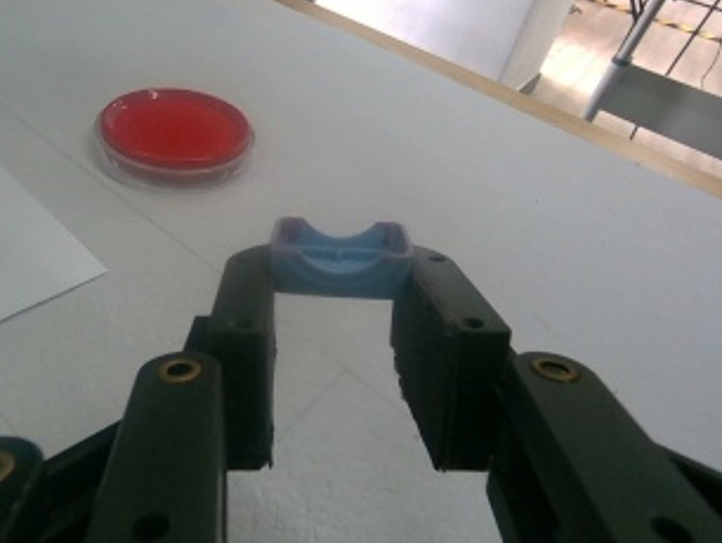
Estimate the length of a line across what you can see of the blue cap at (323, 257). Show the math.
Physical size: about 2.3 cm
Edge pixels: (269, 255), (410, 262)
Apparent size = sqrt((410 - 269)^2 + (262 - 255)^2) = 141 px
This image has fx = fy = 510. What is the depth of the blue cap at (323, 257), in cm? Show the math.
Distance = focal length * physical size / apparent size = 510 * 2.3 / 141 = 8.3 cm
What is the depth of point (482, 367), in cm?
6.5
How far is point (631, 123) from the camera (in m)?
1.50
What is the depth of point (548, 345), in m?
0.21
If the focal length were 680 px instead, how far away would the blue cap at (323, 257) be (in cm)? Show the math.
Distance = focal length * physical size / apparent size = 680 * 2.3 / 141 = 11.1 cm
